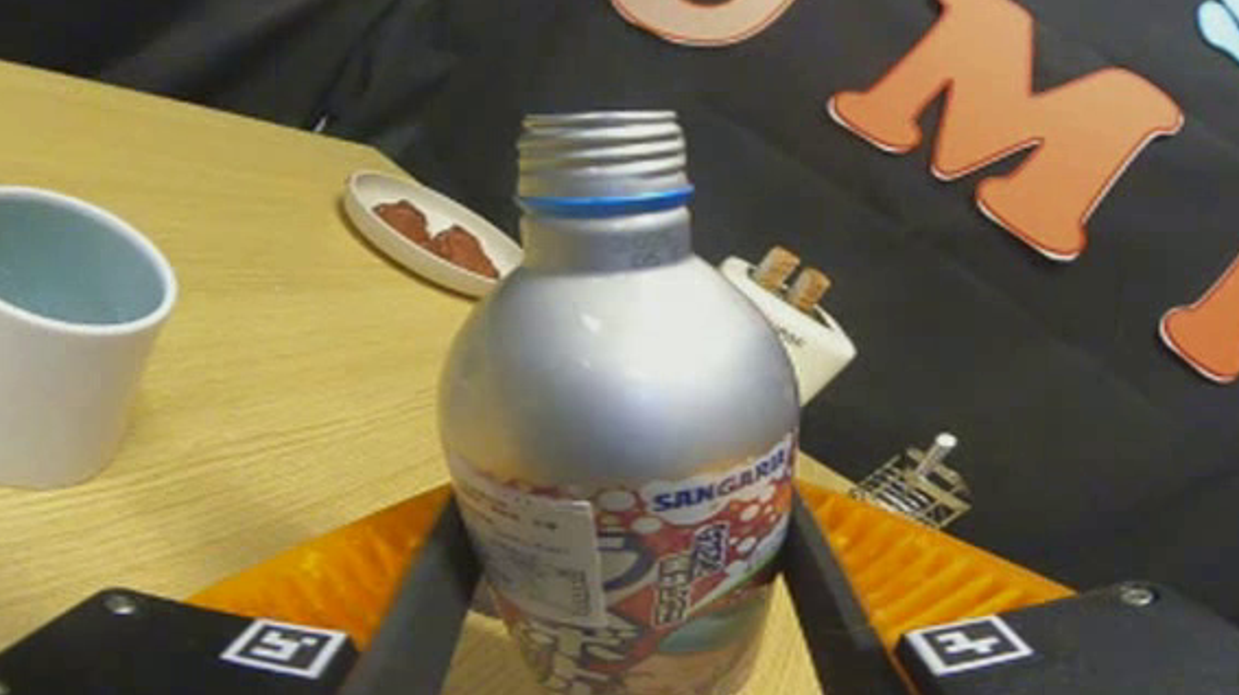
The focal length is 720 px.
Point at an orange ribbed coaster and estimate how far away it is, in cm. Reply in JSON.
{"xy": [942, 554], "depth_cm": 10.0}
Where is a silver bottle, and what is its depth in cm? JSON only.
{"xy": [626, 390], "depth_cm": 9.8}
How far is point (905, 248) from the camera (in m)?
0.747
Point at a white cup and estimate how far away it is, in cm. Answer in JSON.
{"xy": [33, 337], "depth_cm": 13.7}
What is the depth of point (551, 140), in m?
0.104
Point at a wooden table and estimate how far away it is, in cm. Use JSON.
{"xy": [282, 411], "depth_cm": 31.6}
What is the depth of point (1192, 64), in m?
0.618
